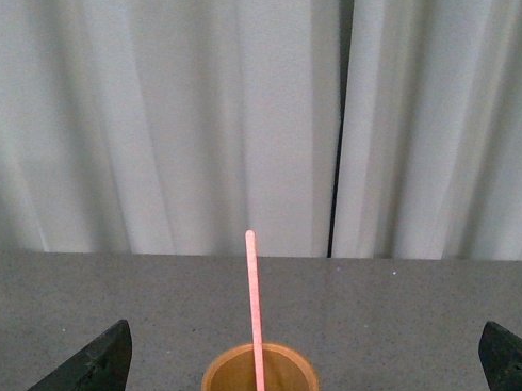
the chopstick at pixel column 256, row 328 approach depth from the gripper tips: 6.2 inches.
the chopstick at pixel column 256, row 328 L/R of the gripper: Left.
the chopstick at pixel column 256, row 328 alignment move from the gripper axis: Left 0.5 inches, down 5.6 inches.
